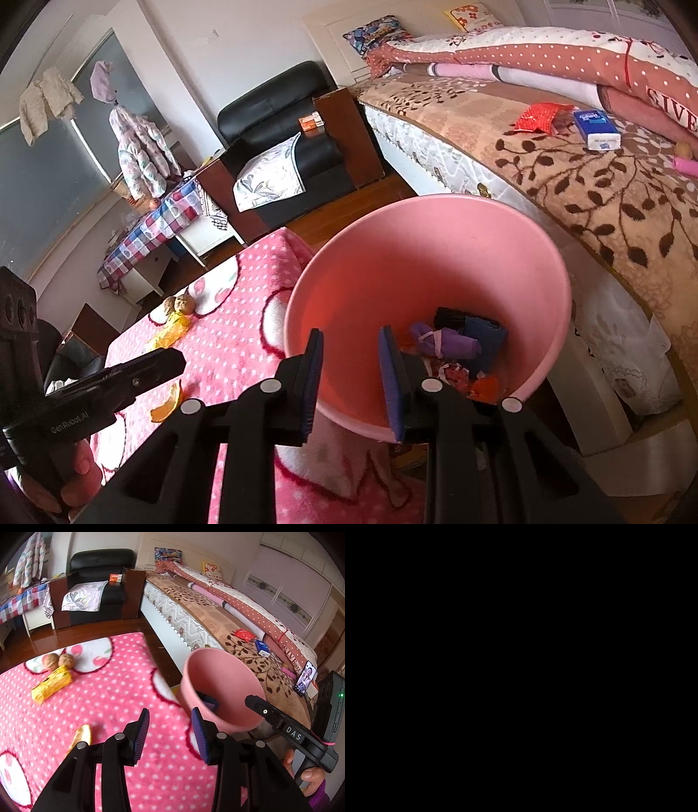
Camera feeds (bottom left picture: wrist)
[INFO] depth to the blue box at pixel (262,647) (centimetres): 43.6
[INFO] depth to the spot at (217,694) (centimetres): 42.9
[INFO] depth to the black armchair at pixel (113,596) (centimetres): 94.5
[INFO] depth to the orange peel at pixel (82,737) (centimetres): 14.5
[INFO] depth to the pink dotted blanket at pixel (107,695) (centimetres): 21.0
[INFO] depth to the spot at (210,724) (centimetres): 9.4
